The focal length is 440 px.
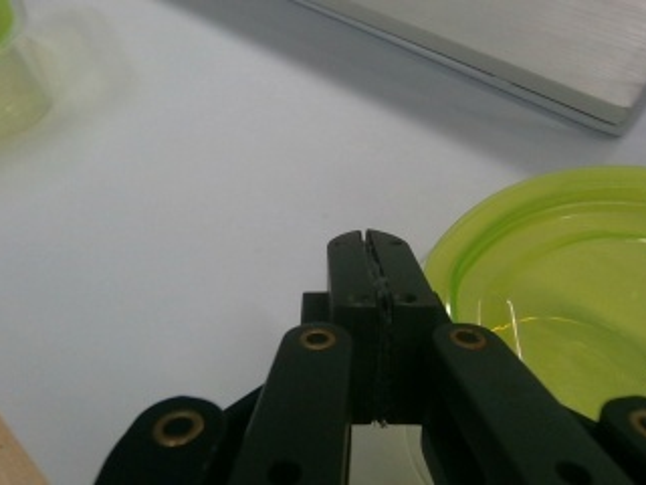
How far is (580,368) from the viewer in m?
0.14

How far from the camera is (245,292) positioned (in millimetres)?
177

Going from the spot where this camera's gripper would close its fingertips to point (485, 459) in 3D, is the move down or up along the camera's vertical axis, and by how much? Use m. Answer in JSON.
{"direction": "down", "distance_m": 0.020}

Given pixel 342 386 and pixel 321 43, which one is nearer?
pixel 342 386

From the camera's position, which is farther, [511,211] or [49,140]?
[49,140]

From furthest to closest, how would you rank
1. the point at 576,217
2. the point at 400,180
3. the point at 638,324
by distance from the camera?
the point at 400,180, the point at 576,217, the point at 638,324

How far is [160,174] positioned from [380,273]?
0.16 metres

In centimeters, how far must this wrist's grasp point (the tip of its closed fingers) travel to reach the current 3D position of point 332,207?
8.4

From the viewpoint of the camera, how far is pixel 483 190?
0.620 feet

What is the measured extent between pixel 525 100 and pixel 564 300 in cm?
10.3

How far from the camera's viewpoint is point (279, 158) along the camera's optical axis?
20.9cm

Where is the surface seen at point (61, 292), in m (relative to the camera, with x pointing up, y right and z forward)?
(-0.021, -0.112, 0.188)

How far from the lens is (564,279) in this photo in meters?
0.16

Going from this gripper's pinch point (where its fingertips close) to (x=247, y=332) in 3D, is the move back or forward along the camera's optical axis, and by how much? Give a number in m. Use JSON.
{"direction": "forward", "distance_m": 0.057}

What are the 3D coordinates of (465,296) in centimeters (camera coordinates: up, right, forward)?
(-2.0, 5.3, 16.2)

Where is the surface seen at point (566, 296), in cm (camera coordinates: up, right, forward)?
(-2.0, 8.9, 15.9)

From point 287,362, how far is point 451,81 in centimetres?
19.7

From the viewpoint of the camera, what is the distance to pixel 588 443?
1.92 inches

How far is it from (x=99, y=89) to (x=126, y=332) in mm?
152

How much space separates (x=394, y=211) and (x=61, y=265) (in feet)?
0.49

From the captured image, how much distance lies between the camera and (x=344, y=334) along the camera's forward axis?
7.3 cm

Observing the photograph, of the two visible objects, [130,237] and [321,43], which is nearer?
[130,237]

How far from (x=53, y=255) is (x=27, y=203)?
3.9cm

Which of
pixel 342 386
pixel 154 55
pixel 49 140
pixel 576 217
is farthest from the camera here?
pixel 154 55

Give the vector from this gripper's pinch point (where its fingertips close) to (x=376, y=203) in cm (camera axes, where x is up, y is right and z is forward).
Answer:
(2.4, 1.4, 7.9)

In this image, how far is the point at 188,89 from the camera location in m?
0.24

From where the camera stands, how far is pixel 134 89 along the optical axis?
0.804 feet
